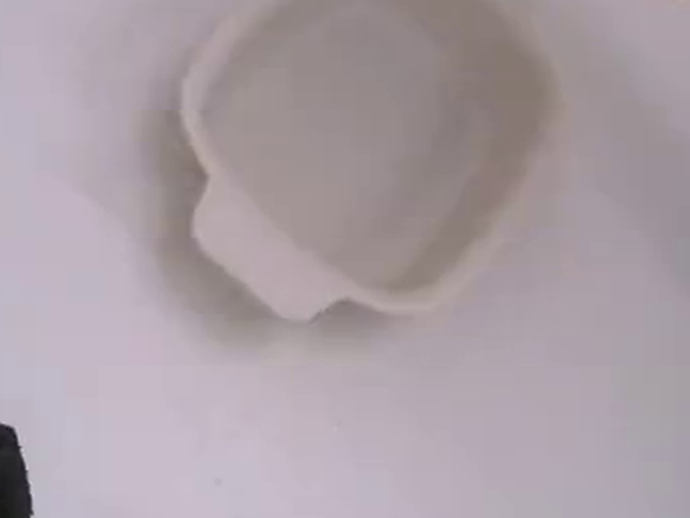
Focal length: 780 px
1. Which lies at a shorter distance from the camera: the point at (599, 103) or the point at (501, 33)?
point at (501, 33)
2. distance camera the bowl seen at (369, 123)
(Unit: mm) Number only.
375
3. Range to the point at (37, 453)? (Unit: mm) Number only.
271
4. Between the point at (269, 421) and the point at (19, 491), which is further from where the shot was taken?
point at (269, 421)
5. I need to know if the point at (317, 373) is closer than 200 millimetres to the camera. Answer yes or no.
No.
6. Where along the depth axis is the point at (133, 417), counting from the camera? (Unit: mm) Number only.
287
